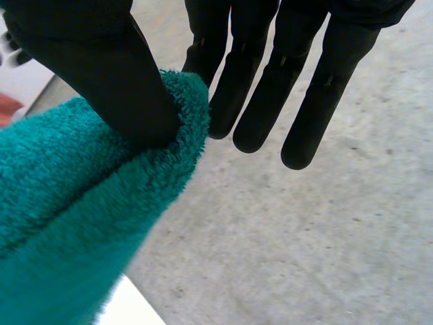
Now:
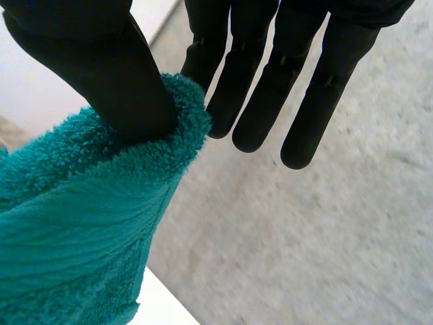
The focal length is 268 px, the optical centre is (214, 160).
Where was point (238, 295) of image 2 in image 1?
[179, 266]
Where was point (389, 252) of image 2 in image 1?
[325, 235]
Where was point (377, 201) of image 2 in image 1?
[323, 186]
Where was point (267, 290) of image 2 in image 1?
[208, 264]
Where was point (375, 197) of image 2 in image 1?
[321, 182]
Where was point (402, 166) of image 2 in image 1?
[350, 155]
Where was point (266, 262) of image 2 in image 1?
[210, 236]
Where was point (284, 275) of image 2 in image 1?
[226, 250]
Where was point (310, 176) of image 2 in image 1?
[264, 156]
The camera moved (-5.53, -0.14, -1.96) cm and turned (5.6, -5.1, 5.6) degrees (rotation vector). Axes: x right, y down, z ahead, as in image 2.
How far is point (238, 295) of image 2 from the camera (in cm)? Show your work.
In image 1: (179, 266)
Lens distortion: small
With the camera's turn undone = (179, 266) rotated by (-5.6, 5.1, -5.6) degrees = (214, 299)
Shift in x = 214 − 238 = -24 px
Pixels from centre = 214 − 214 = 0 px
Depth = (focal length × move right − pixels from centre × move ahead) / shift = (268 × (-5.53) − 0 × (-1.96)) / (-24) = (-1482.04 − 0) / (-24) = -1482.04 / (-24) = 61.8 cm
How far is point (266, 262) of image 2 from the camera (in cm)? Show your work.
In image 1: (210, 236)
Lens distortion: small
With the camera's turn undone = (210, 236) rotated by (-5.6, 5.1, -5.6) degrees = (243, 264)
Shift in x = 243 − 266 = -23 px
Pixels from centre = 243 − 214 = 29 px
Depth = (focal length × move right − pixels from centre × move ahead) / shift = (268 × (-5.53) − 29 × (-1.96)) / (-23) = (-1482.04 − (-56.84)) / (-23) = -1425.2 / (-23) = 62.0 cm
